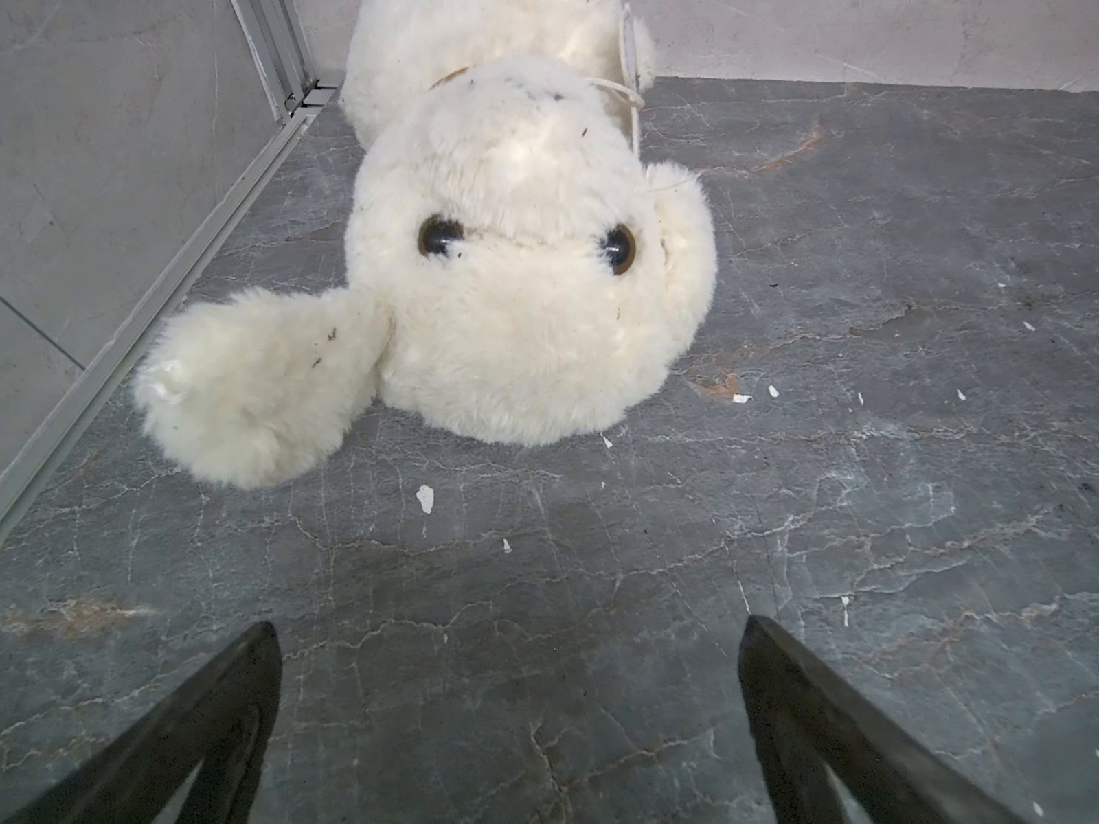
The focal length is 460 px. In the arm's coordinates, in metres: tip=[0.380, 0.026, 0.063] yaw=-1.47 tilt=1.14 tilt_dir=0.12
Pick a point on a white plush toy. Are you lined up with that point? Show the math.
White plush toy: at (518, 307)
Going straight down, the gripper lands at: (515, 698)
Error right in the image ≈ 0.002 m
Error up in the image ≈ 0.081 m
Image right, in the arm's axes = (cos(yaw), sin(yaw)) = (cos(-1.47), sin(-1.47)) = (0.101, -0.995)
Image up, in the arm's axes = (-sin(yaw), cos(yaw)) = (0.995, 0.101)
Move = error right × image right + error up × image up = 0.002 × (0.101, -0.995) + 0.081 × (0.995, 0.101) = (0.081, 0.006) m
Goal = tip + move = (0.380, 0.026) + (0.081, 0.006) = (0.461, 0.032) m
Distance to move = √(0.081² + 0.006²) = 0.081 m
Lined up (within 0.02 m)? 0.081 ≥ 0.02, so no
